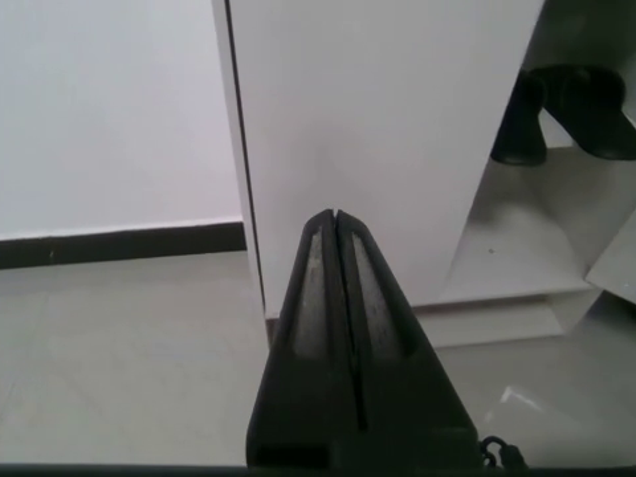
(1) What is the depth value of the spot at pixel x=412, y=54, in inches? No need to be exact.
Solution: 15 inches
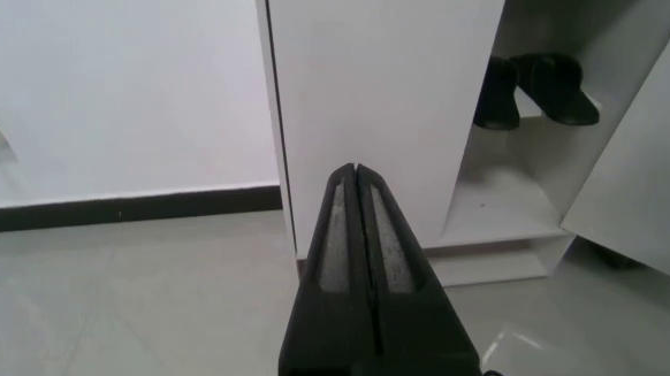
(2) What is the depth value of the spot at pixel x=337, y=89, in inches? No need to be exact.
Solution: 19 inches
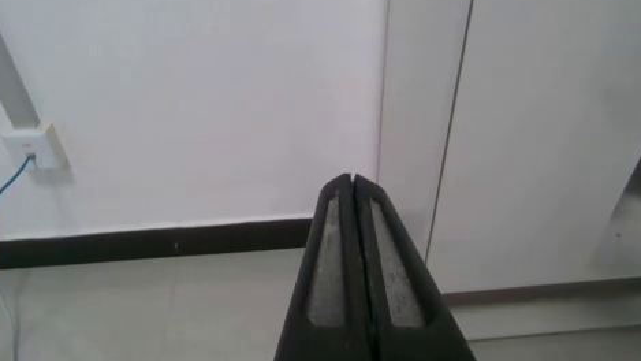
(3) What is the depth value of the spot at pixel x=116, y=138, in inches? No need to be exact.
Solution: 32 inches
